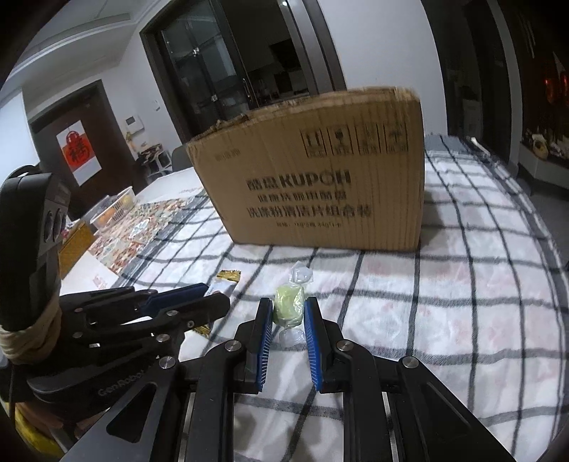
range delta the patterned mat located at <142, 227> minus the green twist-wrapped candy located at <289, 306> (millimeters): 389
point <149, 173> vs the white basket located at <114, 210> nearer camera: white basket located at <114, 210>
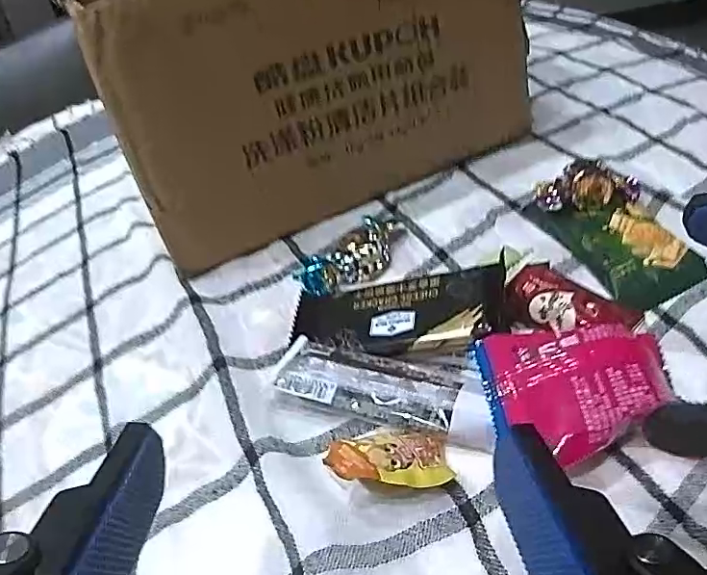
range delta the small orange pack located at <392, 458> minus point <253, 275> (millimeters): -121
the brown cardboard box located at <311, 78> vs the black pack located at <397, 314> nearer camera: black pack
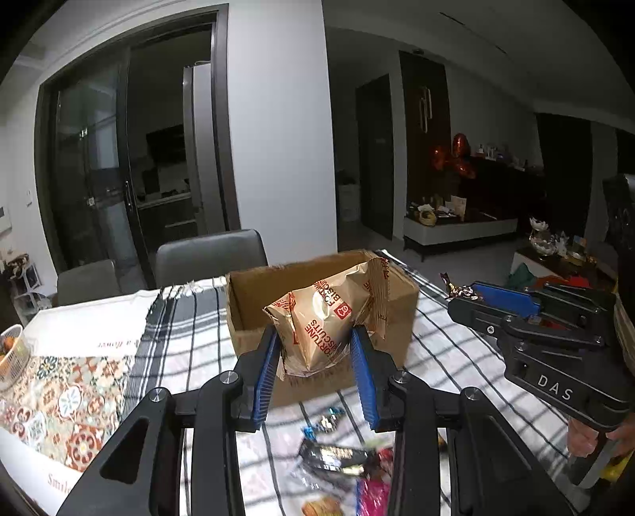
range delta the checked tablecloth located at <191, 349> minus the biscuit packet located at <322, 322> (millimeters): 304
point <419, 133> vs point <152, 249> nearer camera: point <419, 133>
